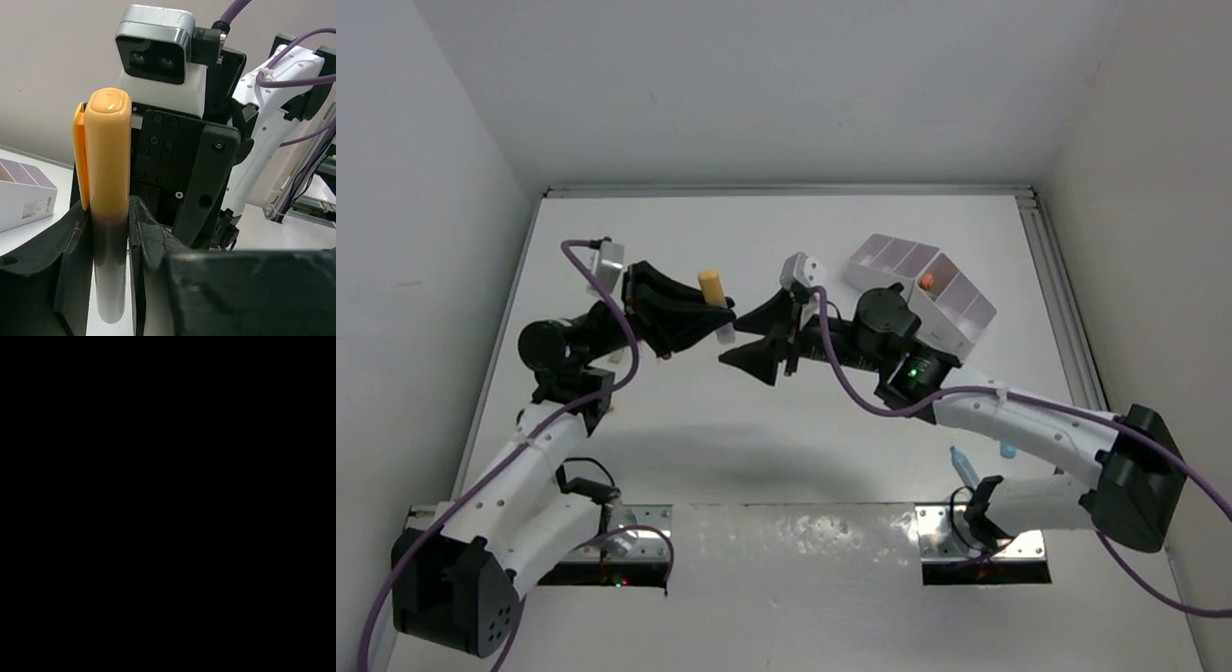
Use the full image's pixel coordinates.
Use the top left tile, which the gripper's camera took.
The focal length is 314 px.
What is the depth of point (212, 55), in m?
0.17
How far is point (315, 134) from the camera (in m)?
0.70
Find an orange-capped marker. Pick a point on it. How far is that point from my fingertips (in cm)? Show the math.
Where the fingertips would meet: pixel (110, 201), depth ≈ 14.9 cm
Orange-capped marker: pixel (108, 172), depth ≈ 10.6 cm
Forward = object depth - fingertip depth = 10.6 - 14.9 = -4.3 cm
Right of the fingertips ≈ 0.1 cm
Down from the fingertips ≈ -1.5 cm
Distance = sqrt(forward^2 + right^2 + down^2) = sqrt((-4.3)^2 + 0.1^2 + (-1.5)^2) = 4.6 cm
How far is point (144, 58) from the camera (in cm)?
18.0
